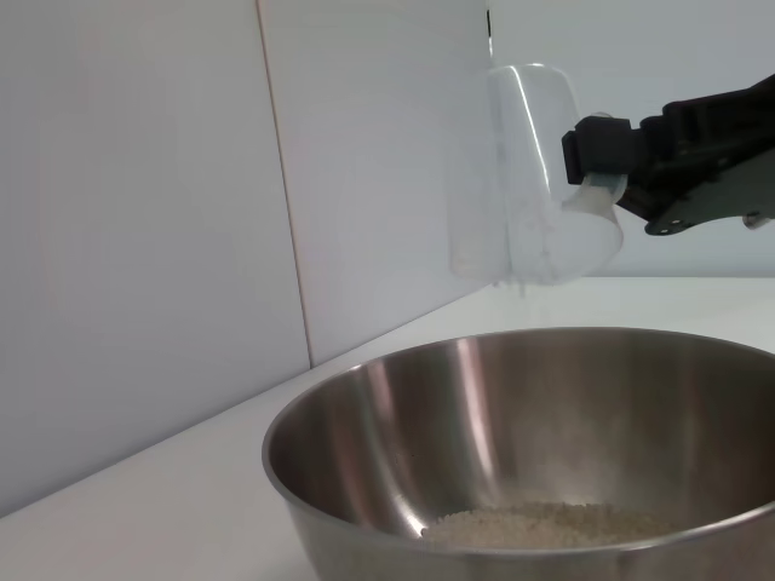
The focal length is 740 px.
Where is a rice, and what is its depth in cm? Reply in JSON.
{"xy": [544, 527], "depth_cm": 36.5}
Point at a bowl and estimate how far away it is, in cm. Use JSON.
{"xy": [484, 410], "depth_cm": 39.5}
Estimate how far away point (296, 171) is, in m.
0.672
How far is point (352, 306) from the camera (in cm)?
74.0
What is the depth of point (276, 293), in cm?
65.9
